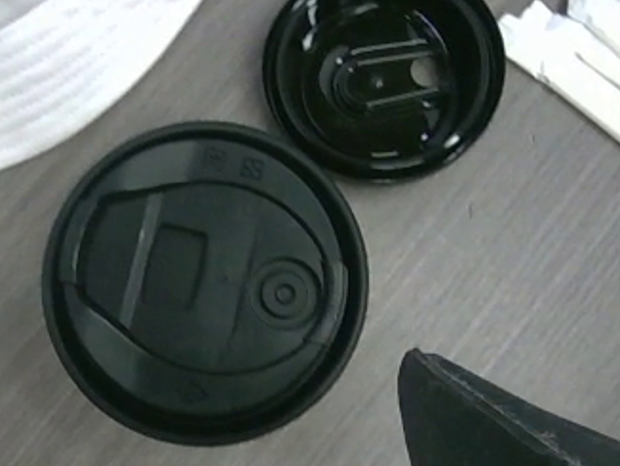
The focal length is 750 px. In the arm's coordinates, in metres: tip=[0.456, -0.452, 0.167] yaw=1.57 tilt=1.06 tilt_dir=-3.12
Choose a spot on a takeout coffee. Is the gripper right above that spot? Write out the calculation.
Takeout coffee: pixel (204, 280)
Where the gripper would land: (193, 379)
Gap right in the picture ≈ 0.003 m
Gap up in the picture ≈ 0.025 m
Picture right, in the arm's axes = (cos(yaw), sin(yaw)) = (cos(1.57), sin(1.57)) = (0.001, 1.000)
Picture up, in the arm's axes = (-sin(yaw), cos(yaw)) = (-1.000, 0.001)
Move = gap right · picture right + gap up · picture up = 0.003 · (0.001, 1.000) + 0.025 · (-1.000, 0.001) = (-0.025, 0.003) m
Target = tip + move = (0.456, -0.452) + (-0.025, 0.003) = (0.431, -0.449) m
Distance to move = √((-0.025)² + 0.003²) = 0.025 m
Lined up (within 0.02 m)? 0.025 ≥ 0.02, so no
